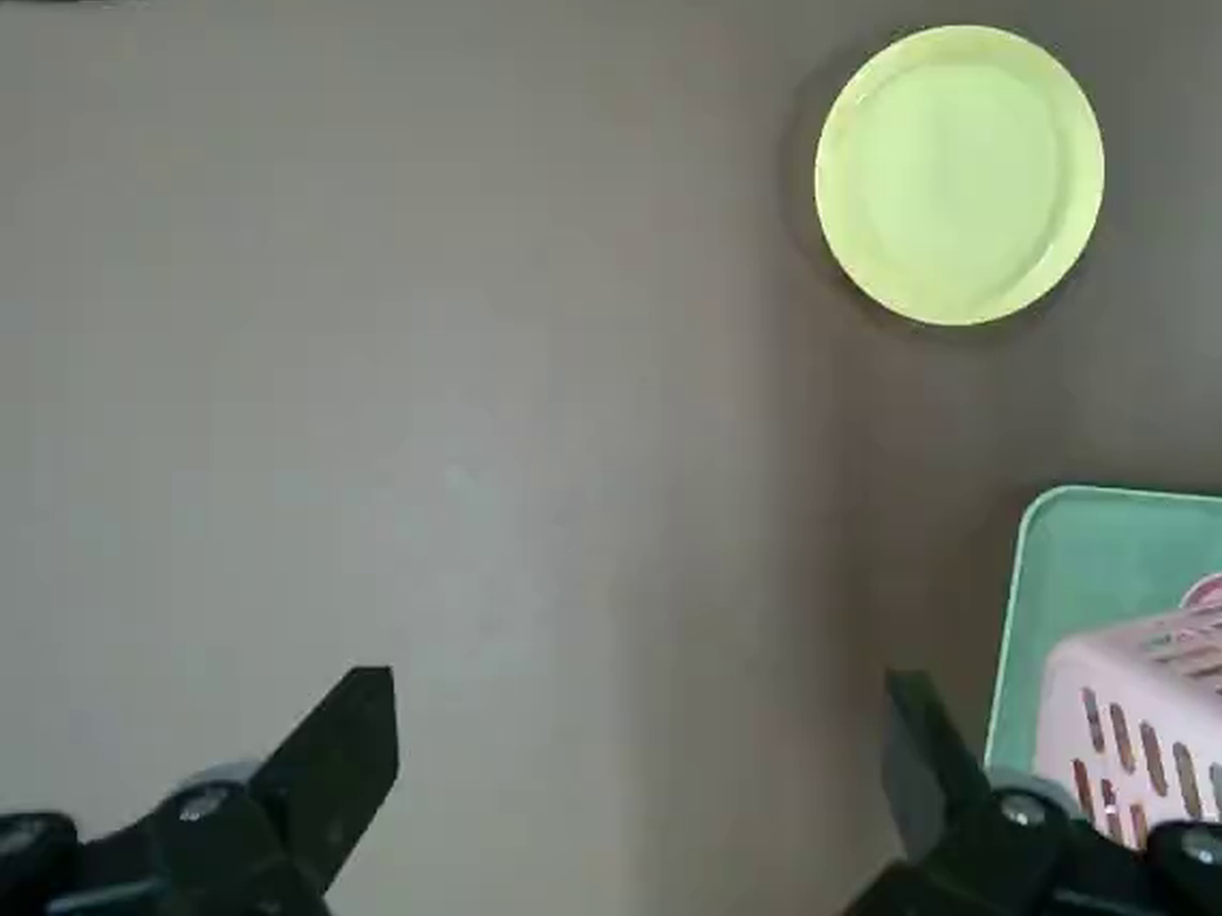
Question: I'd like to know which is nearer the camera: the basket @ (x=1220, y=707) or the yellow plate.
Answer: the basket

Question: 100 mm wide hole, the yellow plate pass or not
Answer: nope

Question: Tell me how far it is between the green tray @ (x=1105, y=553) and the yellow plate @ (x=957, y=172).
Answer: 280 mm

